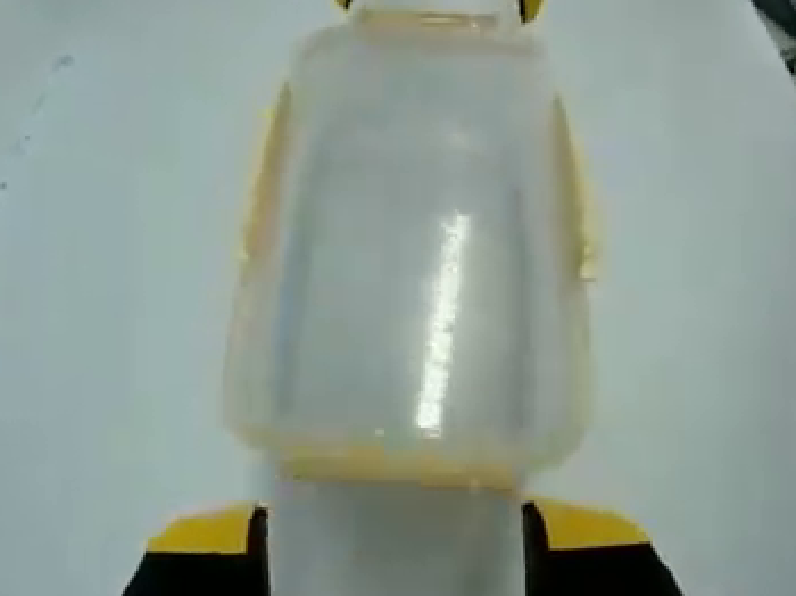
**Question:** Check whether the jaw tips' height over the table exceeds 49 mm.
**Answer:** yes

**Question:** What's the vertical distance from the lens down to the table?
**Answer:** about 203 mm

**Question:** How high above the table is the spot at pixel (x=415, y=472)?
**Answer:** about 0 mm

